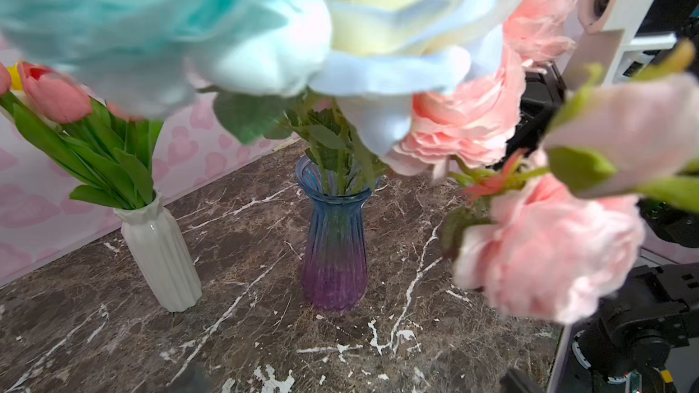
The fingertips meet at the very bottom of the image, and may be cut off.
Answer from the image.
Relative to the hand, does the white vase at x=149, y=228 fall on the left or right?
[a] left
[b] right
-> [a]
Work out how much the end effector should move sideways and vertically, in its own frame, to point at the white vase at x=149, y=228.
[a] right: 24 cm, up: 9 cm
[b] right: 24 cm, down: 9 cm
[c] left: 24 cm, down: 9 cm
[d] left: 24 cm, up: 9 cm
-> [c]
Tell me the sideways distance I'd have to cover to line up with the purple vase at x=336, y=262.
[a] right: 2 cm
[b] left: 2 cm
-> [b]
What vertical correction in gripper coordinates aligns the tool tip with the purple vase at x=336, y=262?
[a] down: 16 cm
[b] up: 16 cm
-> [a]
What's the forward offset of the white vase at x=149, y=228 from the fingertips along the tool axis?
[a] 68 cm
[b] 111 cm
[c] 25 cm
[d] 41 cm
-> [c]
